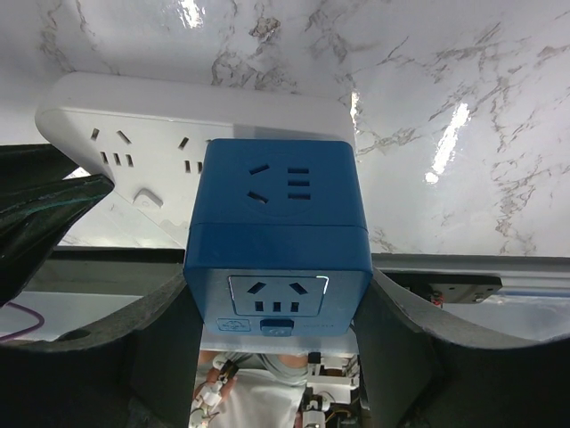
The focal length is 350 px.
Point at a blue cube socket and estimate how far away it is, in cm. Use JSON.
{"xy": [278, 267], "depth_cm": 10.4}
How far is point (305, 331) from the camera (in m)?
0.137
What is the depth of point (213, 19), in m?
0.144
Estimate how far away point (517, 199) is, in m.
0.244
